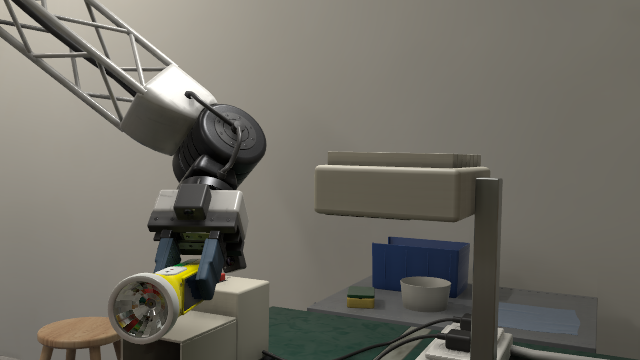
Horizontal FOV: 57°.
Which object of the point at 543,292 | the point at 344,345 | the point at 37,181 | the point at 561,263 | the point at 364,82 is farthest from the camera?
the point at 37,181

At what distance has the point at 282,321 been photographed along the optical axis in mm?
1139

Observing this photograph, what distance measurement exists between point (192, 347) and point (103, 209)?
6.233 feet

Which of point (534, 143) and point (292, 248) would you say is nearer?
point (534, 143)

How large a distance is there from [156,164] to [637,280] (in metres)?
1.722

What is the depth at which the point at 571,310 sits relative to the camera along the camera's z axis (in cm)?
142.0

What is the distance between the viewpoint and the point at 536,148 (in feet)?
5.758

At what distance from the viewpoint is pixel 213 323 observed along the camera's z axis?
0.807 m

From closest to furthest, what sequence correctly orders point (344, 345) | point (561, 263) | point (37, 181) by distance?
point (344, 345), point (561, 263), point (37, 181)

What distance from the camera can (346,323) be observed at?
1134mm

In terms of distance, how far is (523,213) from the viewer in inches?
69.94

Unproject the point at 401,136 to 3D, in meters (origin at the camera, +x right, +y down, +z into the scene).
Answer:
(0.264, -0.141, 1.930)

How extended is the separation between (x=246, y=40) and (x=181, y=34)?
0.977 ft

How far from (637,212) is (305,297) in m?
1.083

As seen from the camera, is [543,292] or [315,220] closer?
[543,292]

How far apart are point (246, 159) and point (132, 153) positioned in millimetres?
1850

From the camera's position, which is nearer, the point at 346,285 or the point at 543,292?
the point at 543,292

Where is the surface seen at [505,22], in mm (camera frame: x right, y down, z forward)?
(555, -471, 1782)

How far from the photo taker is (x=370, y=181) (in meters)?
0.581

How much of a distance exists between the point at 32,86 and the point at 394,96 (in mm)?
1689

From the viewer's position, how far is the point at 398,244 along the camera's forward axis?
172.8cm

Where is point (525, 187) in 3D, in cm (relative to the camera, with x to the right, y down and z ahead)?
(61.1, 2.2, 177.2)

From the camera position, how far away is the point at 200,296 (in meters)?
0.611
